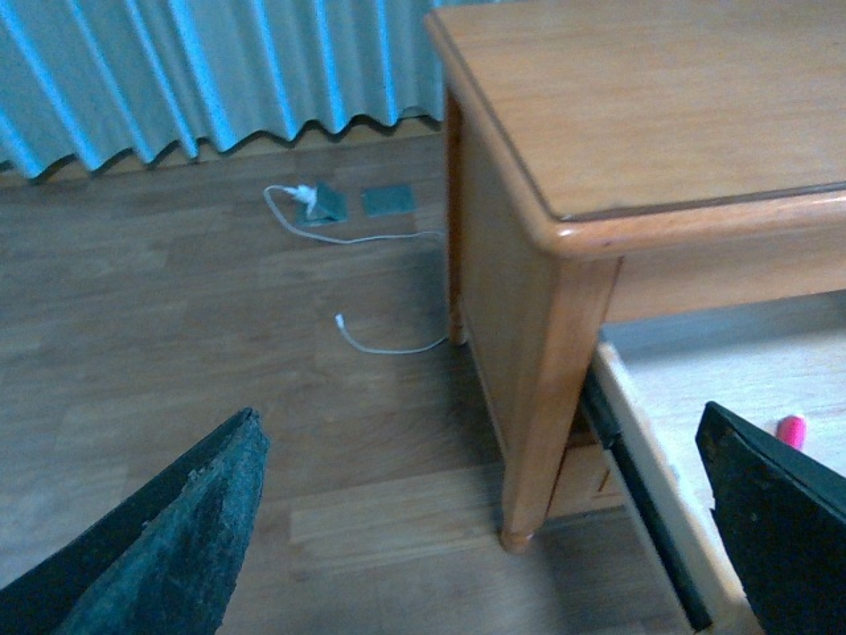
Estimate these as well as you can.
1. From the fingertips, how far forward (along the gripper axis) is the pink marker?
22.7 cm
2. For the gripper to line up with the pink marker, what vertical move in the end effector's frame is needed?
down: 20.3 cm
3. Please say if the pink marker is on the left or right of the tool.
right
